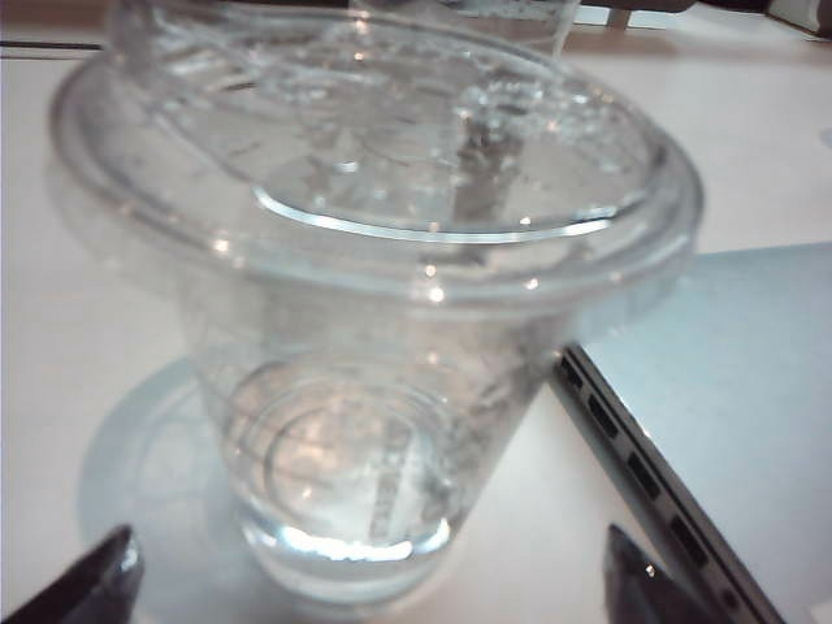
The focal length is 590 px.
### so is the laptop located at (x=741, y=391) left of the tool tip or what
no

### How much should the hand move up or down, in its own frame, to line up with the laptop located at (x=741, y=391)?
down by 3.5 centimeters

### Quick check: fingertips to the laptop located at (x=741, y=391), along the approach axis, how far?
9.1 centimeters

